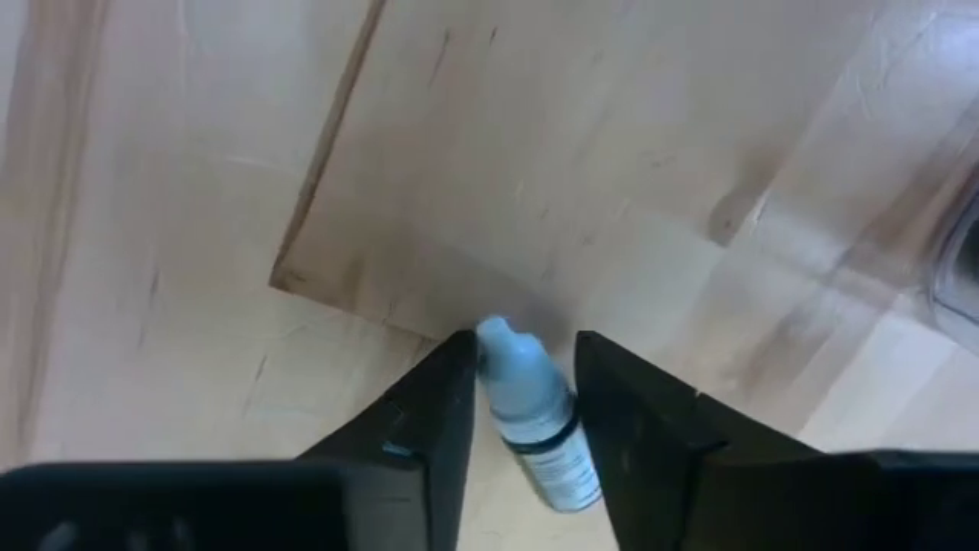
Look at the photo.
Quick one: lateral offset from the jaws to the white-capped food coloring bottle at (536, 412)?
0.1 cm left

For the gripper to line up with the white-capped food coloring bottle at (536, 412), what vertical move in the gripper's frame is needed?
0.5 cm down

